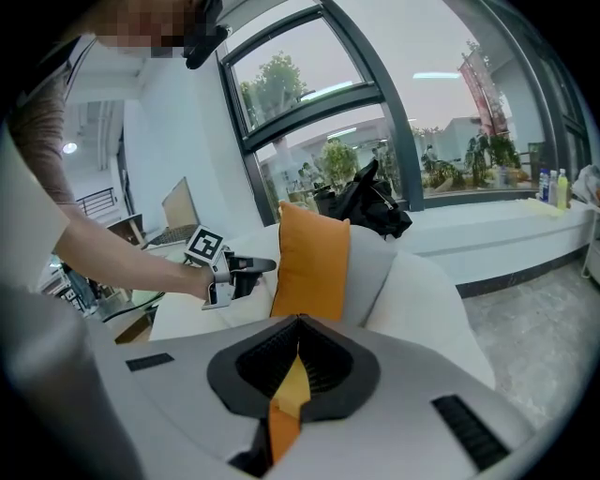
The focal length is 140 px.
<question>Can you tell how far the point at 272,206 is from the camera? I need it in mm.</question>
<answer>1029 mm</answer>
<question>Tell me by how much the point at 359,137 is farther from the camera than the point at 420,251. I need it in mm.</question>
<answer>198 mm</answer>
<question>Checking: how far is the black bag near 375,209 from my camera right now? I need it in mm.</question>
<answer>404 mm</answer>
